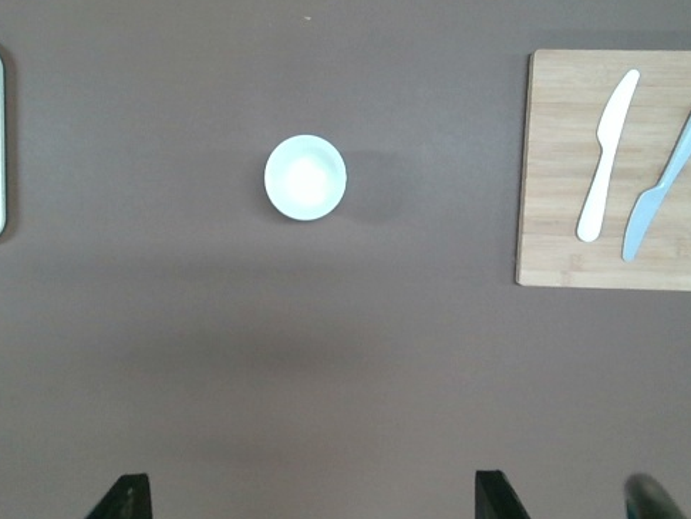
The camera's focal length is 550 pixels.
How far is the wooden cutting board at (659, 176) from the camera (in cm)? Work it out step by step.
Real size ≈ 23.9 cm
Edge pixels: (658, 289), (661, 52)
Size in pixels = √((661 - 658)² + (289 - 52)²) = 237 px
Depth = focal length × real size / size in pixels = 550 × 23.9 / 237 = 55.5 cm
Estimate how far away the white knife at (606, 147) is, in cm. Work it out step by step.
Real size ≈ 16.9 cm
Edge pixels: (583, 240), (625, 74)
Size in pixels = √((625 - 583)² + (240 - 74)²) = 171 px
Depth = focal length × real size / size in pixels = 550 × 16.9 / 171 = 54.4 cm
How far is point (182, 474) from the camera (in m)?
0.646
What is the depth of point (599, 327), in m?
0.596
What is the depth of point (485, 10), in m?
0.553
